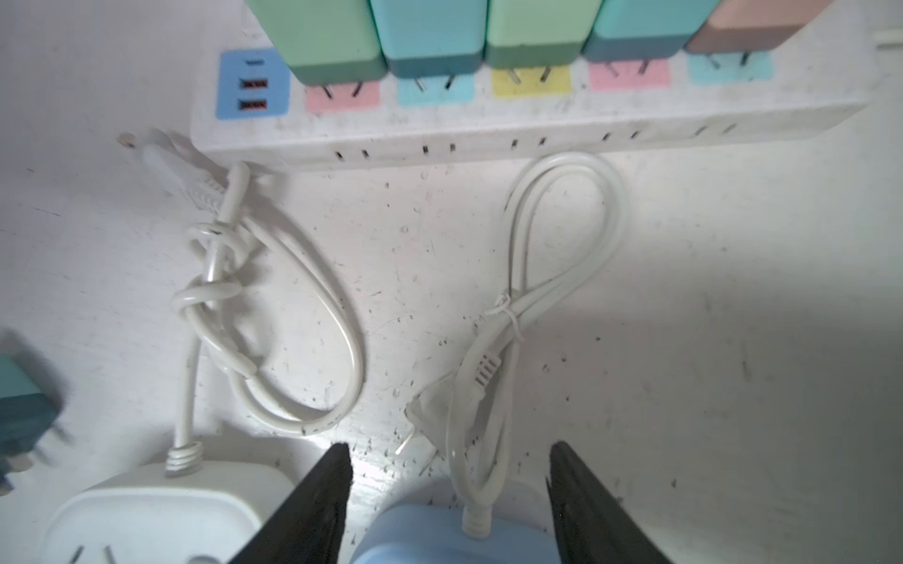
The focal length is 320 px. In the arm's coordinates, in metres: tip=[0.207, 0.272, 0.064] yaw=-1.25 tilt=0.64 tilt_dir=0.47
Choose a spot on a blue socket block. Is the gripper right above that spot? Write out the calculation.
Blue socket block: pixel (255, 75)
Spot straight below the gripper: (459, 412)
Gap right in the image ≈ -0.091 m
Gap up in the image ≈ 0.145 m
Image right, in the arm's axes = (cos(yaw), sin(yaw)) = (cos(-1.25), sin(-1.25)) = (0.315, -0.949)
Image up, in the arm's axes = (-sin(yaw), cos(yaw)) = (0.949, 0.315)
Move = gap right * image right + gap up * image up = -0.091 * (0.315, -0.949) + 0.145 * (0.949, 0.315) = (0.109, 0.132) m
New position = tip + move = (0.207, 0.272) + (0.109, 0.132) = (0.316, 0.404) m
Distance to move = sqrt(0.109^2 + 0.132^2) = 0.171 m
Lined up (within 0.02 m)? 0.171 >= 0.02, so no
